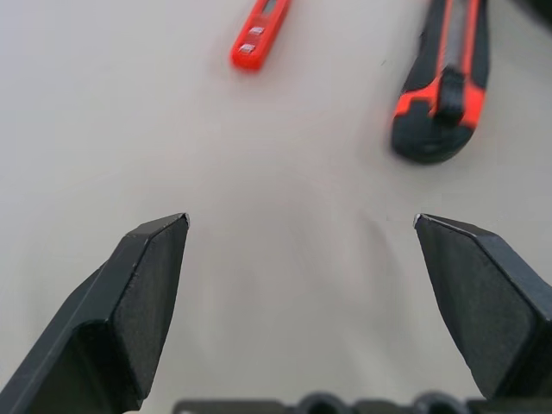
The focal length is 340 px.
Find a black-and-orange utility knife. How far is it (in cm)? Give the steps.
Position in the image: (440, 105)
Edge pixels: (413, 68), (485, 92)
Size in pixels = √((485 - 413)² + (92 - 68)²) = 76 px
Actual size ≈ 3.5 cm
Depth = focal length · actual size / size in pixels = 340 · 3.5 / 76 = 15.7 cm
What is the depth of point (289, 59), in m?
0.186
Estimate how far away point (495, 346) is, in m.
0.067
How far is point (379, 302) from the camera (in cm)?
13.8
